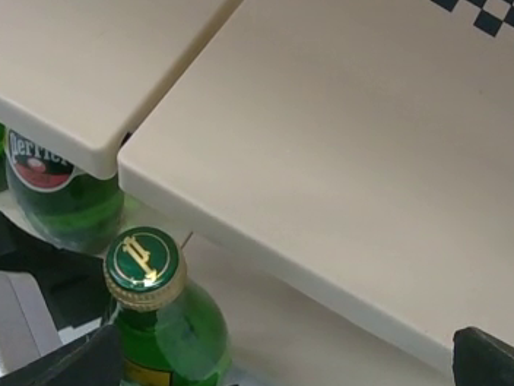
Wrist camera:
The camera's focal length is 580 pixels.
Operator check: the green bottle at column 170, row 322 left or right of TCP? Format: JSON -> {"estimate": "left"}
What's the left-right separation from the fingertips to the yellow label at column 156, row 380? I need it in centimeters. No need to be exact. Format: JSON Use signs: + is right. -> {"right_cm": -6}
